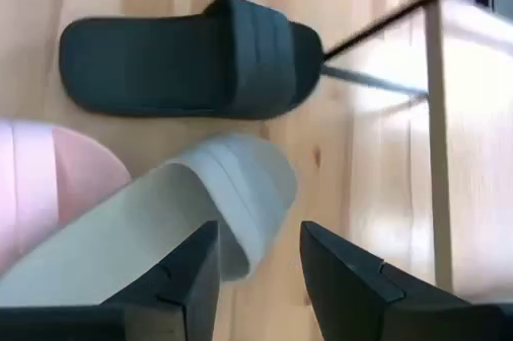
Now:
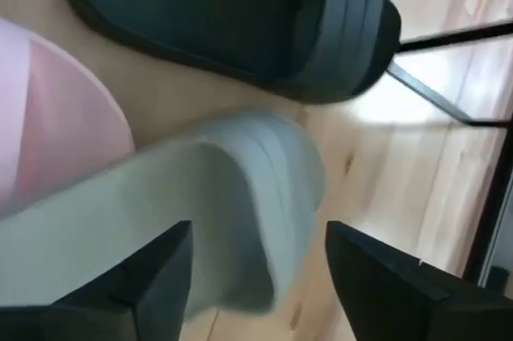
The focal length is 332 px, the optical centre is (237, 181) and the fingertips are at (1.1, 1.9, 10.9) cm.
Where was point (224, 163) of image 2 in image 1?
[189, 175]
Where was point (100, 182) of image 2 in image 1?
[108, 202]
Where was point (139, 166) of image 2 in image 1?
[131, 190]
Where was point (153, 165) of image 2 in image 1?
[141, 187]
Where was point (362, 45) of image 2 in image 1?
[281, 66]
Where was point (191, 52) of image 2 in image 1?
[160, 107]
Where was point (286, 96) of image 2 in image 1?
[246, 119]
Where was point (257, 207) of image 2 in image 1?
[219, 205]
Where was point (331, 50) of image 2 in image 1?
[253, 78]
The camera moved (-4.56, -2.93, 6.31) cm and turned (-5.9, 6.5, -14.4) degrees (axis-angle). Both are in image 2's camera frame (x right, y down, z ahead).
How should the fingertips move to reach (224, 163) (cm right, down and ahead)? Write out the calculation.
In image 1: (189, 175)
Lens distortion: small
Without the rotation = (189, 175) rotated by (5.9, -6.5, 14.4) degrees = (157, 123)
Shift in x = 157 - 224 = -67 px
Pixels from centre = 157 - 237 = -80 px
Depth = (focal length * move right - pixels from centre * move ahead) / shift = (332 * (-4.56) - (-80) * 6.31) / (-67) = (-1513.92 - (-504.8)) / (-67) = -1009.12 / (-67) = 15.1 cm
Right of the camera = (x - centre x) * depth / focal length = (224 - 237) * 15.1 / 332 = -0.6 cm
Down from the camera = (y - centre y) * depth / focal length = (163 - 181) * 15.1 / 332 = -0.8 cm
Offset = (right, down, depth) - fingertips = (-0.6, -0.8, 15.1) - (1.1, 1.9, 10.9) = (-1.7, -2.7, 4.2) cm
Is that point where the fingertips would close? no
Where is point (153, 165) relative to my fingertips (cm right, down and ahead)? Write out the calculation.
In image 1: (141, 187)
Lens distortion: small
Without the rotation = (141, 187) rotated by (5.9, -6.5, 14.4) degrees = (104, 122)
Shift in x = 104 - 153 = -49 px
Pixels from centre = 104 - 237 = -133 px
Depth = (focal length * move right - pixels from centre * move ahead) / shift = (332 * (-4.56) - (-133) * 6.31) / (-49) = (-1513.92 - (-839.23)) / (-49) = -674.69 / (-49) = 13.8 cm
Right of the camera = (x - centre x) * depth / focal length = (153 - 237) * 13.8 / 332 = -3.5 cm
Down from the camera = (y - centre y) * depth / focal length = (165 - 181) * 13.8 / 332 = -0.7 cm
Offset = (right, down, depth) - fingertips = (-3.5, -0.7, 13.8) - (1.1, 1.9, 10.9) = (-4.6, -2.6, 2.9) cm
Is that point where the fingertips would close? no
